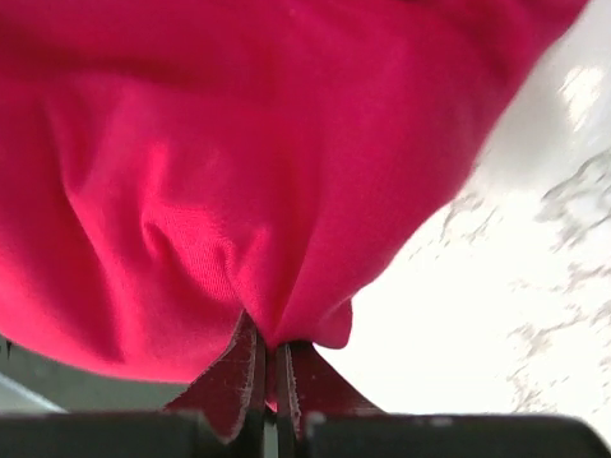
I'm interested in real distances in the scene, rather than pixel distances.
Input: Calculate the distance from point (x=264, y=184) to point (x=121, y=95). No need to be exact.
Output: It's about 5 centimetres.
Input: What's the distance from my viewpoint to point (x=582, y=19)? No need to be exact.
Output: Looks like 20 centimetres.
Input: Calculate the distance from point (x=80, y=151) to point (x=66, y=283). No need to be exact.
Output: It comes to 4 centimetres.
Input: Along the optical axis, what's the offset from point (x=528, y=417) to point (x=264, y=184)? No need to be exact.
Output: Estimated 10 centimetres.
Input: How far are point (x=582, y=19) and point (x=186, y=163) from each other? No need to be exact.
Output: Approximately 17 centimetres.
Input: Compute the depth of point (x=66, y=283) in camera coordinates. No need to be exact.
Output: Depth: 13 centimetres.
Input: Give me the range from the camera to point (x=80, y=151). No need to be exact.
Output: I'd estimate 13 centimetres.
